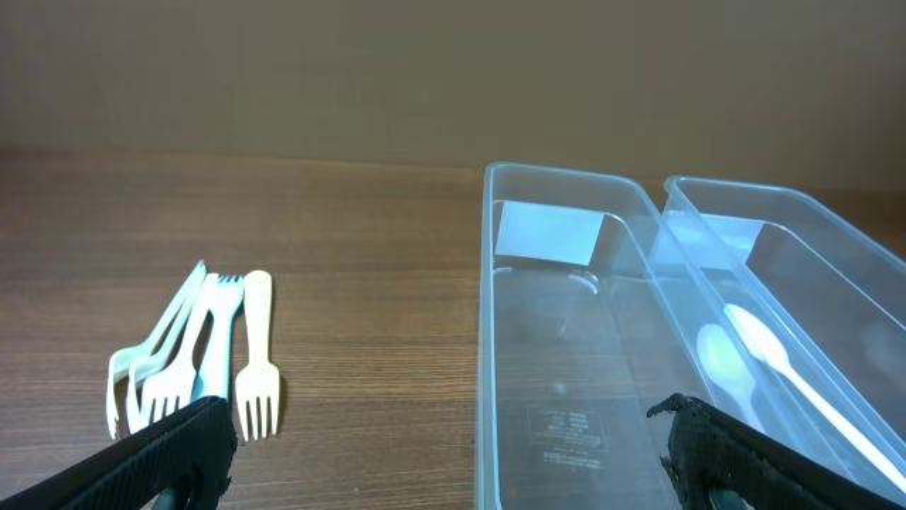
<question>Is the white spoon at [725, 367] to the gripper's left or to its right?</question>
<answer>Right!</answer>
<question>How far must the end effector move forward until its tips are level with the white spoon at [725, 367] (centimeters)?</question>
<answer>Looks like 15.9 centimeters.</answer>
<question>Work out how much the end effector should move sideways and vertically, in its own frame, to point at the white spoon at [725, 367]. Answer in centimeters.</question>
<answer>You'd move 17.4 centimeters right and 11.9 centimeters down.</answer>
